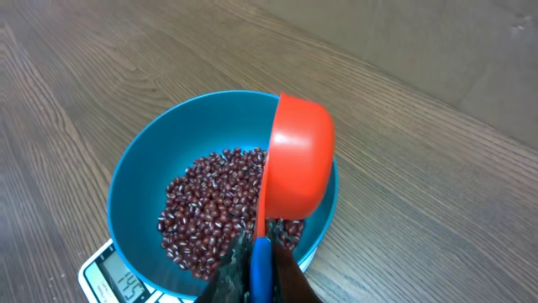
1. How far does the camera sit from the beans near column 210, row 209 in cm? Round it. Just the number.
23
2. What is the depth gap between the gripper fingertips and the scoop near column 299, row 151, along the approach direction only in cm? Round it. Just the number.
3
3. Looking at the image, how far left or right of the fingertips is the beans near column 210, row 209 in cm? Round it. Just the number. Use signs: + is right.
-5
